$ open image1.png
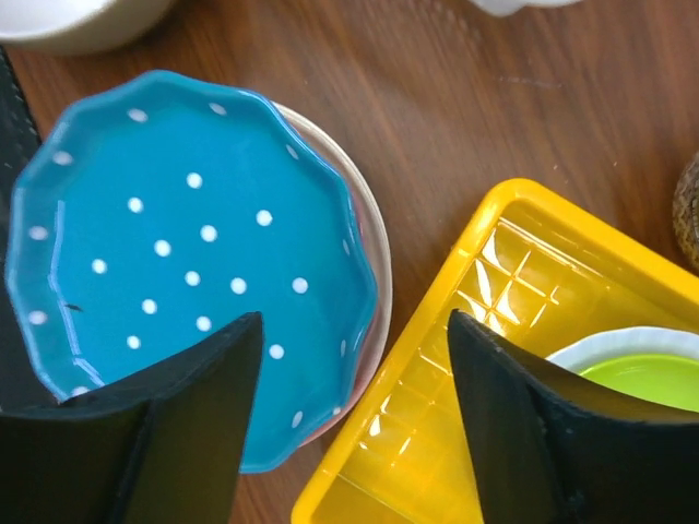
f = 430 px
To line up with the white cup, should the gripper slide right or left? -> left
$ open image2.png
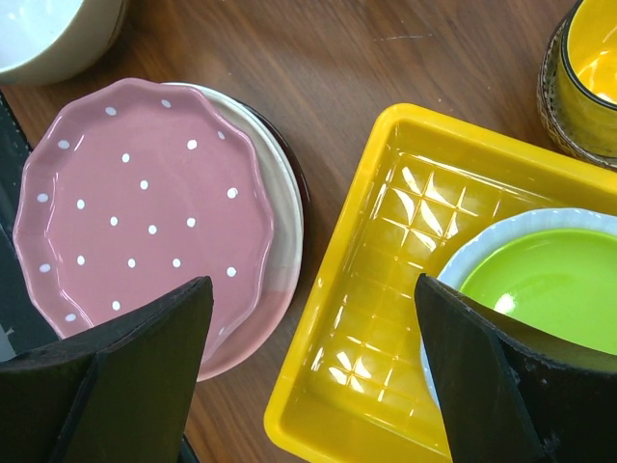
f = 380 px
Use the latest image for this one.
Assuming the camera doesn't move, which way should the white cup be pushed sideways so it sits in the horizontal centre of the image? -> right
